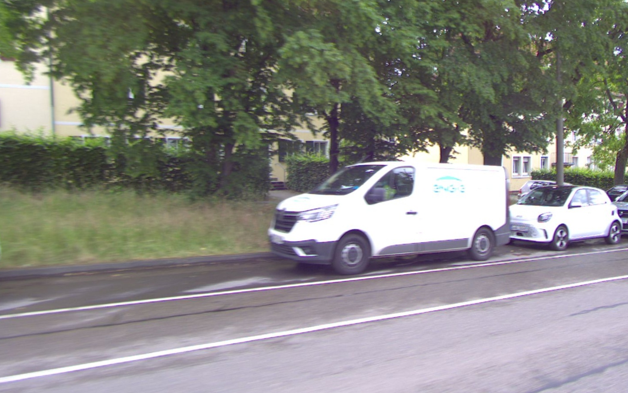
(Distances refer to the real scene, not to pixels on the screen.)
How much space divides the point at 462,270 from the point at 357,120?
8.00 m

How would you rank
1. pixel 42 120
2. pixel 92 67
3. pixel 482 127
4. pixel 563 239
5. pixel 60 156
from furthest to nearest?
pixel 42 120, pixel 60 156, pixel 482 127, pixel 563 239, pixel 92 67

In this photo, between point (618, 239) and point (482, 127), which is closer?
point (618, 239)

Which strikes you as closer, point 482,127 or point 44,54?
point 44,54

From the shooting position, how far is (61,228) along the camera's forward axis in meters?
8.68

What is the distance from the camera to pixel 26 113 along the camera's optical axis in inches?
841

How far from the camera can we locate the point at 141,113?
12.3 m

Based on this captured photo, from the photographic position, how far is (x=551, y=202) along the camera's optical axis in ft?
33.7

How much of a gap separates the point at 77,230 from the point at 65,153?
8999mm

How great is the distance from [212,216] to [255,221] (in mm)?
1027

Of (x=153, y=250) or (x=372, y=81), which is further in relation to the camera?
(x=372, y=81)

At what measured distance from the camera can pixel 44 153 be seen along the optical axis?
54.0 feet

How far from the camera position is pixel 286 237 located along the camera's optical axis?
24.0 feet

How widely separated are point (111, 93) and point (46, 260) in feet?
11.1

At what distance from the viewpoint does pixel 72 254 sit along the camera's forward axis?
8.14 meters

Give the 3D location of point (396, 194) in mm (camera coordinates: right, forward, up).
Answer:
(1584, 8250, 39)

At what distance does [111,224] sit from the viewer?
9.30m

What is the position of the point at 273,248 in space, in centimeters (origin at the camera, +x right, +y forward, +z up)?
(-70, 792, -89)

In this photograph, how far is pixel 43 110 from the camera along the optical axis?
2153 cm

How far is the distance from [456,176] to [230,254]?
4.66 m

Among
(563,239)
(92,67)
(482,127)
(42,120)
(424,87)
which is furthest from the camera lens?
(42,120)

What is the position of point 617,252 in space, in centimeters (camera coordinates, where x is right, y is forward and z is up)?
(688, 933, -123)

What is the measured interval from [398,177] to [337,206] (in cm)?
205
